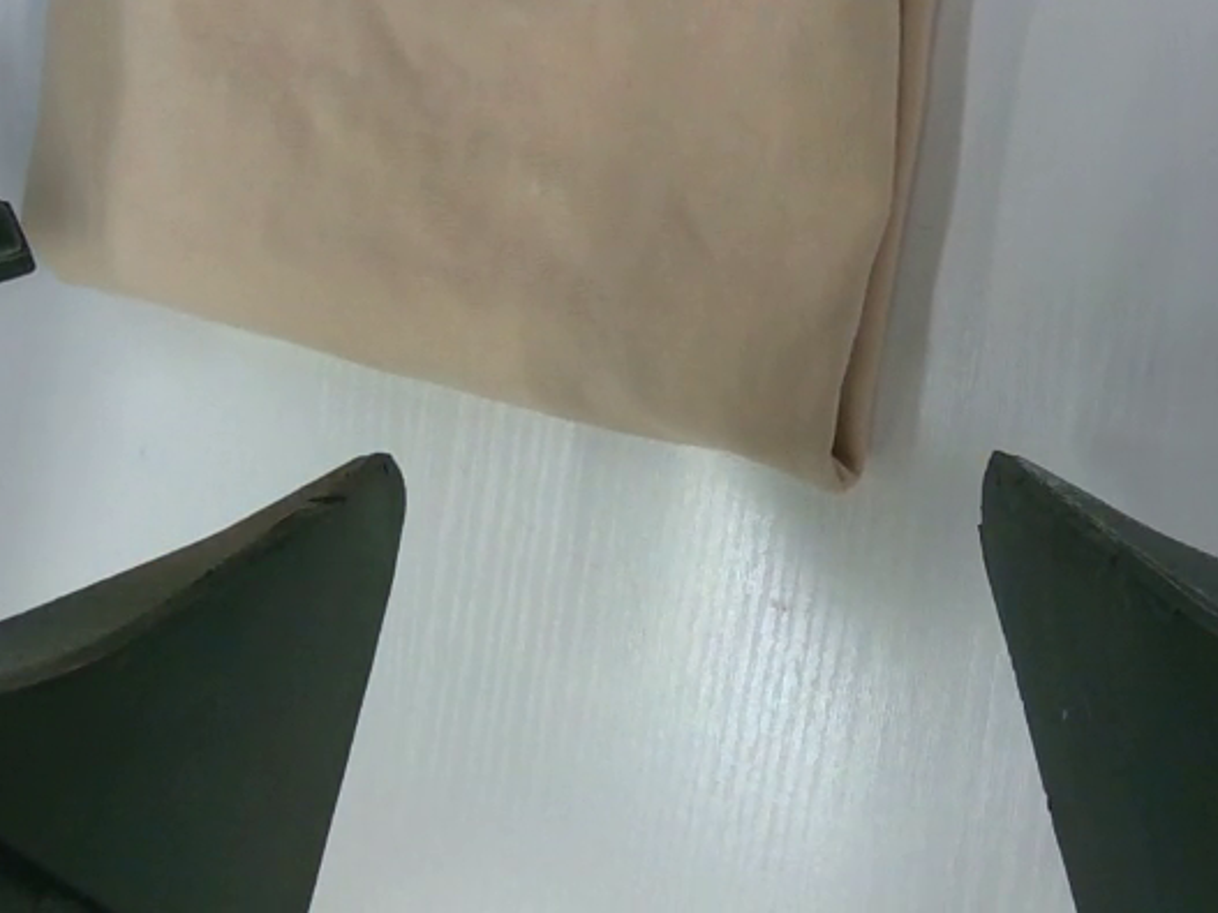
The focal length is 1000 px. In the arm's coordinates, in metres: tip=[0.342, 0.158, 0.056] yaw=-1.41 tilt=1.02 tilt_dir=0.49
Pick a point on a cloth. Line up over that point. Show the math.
Cloth: at (488, 68)
Going straight down, the gripper lands at: (791, 464)
Error right in the picture ≈ -0.074 m
Error up in the picture ≈ 0.088 m
Picture right, in the arm's axes = (cos(yaw), sin(yaw)) = (cos(-1.41), sin(-1.41)) = (0.160, -0.987)
Picture up, in the arm's axes = (-sin(yaw), cos(yaw)) = (0.987, 0.160)
Move = error right × picture right + error up × picture up = -0.074 × (0.160, -0.987) + 0.088 × (0.987, 0.160) = (0.075, 0.087) m
Target = tip + move = (0.342, 0.158) + (0.075, 0.087) = (0.417, 0.245) m
Length of the move = √(0.075² + 0.087²) = 0.115 m
Lined up to begin with (within 0.02 m)? 0.115 ≥ 0.02, so no
